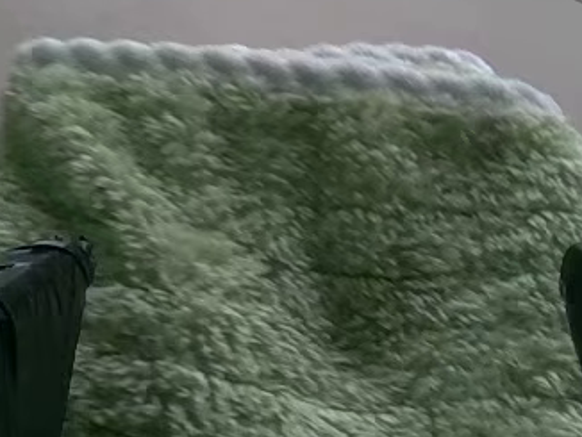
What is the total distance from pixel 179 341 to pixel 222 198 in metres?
0.027

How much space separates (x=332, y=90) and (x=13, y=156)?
0.063 meters

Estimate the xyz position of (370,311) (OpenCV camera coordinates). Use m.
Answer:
(0.014, 0.016, 0.126)

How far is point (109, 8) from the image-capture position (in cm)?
20.3

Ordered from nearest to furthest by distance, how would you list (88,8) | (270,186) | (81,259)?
(81,259)
(270,186)
(88,8)

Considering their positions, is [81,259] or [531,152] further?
[531,152]

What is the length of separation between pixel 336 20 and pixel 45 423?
16.8 cm

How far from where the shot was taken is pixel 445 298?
12.8 centimetres

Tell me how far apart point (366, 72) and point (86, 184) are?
0.057 meters

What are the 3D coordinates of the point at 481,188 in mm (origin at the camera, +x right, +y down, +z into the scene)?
(36, -6, 136)

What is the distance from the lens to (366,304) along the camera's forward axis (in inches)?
4.96

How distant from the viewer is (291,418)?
122mm

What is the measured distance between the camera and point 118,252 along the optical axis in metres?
0.110

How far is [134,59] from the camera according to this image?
0.459ft

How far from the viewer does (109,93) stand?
0.455 feet

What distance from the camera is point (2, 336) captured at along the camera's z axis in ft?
0.223

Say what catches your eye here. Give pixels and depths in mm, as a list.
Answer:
- towel [295,220]: 129 mm

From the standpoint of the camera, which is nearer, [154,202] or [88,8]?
[154,202]
